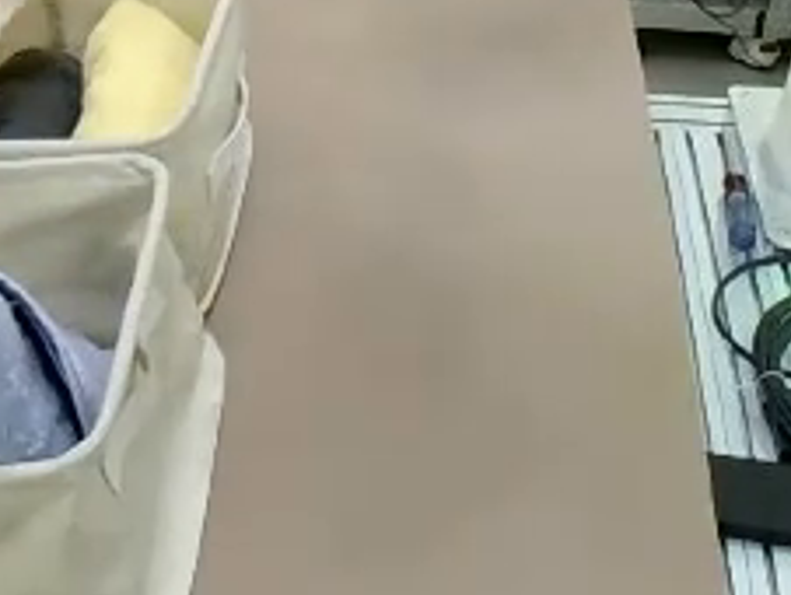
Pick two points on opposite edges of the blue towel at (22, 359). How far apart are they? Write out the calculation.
Real span ≈ 6.8 cm
Edge pixels: (22, 288), (22, 460)
Span in pixels = 460 − 288 = 172 px
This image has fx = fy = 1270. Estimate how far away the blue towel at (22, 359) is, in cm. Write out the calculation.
Depth = focal length × real span ÷ span in pixels = 1270 × 6.8 ÷ 172 = 50.2 cm
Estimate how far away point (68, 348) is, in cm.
52.5
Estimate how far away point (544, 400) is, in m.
0.701
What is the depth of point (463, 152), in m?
0.855
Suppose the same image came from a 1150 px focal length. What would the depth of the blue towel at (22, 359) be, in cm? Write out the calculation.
Depth = focal length × real span ÷ span in pixels = 1150 × 6.8 ÷ 172 = 45.5 cm
